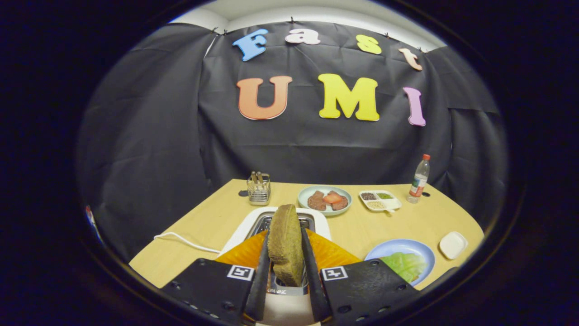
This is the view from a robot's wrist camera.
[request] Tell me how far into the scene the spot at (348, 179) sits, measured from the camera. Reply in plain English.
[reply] That's 78.5 cm.
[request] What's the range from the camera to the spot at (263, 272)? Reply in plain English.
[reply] Somewhere near 6.1 cm.
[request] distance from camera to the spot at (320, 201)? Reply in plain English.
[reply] Depth: 50.7 cm.
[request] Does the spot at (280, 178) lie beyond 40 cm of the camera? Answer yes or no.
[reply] Yes
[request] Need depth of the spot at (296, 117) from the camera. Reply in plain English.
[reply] Close to 72.3 cm.
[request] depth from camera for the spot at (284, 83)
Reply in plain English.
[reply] 67.8 cm or so.
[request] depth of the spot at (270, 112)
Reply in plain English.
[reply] 72.0 cm, roughly.
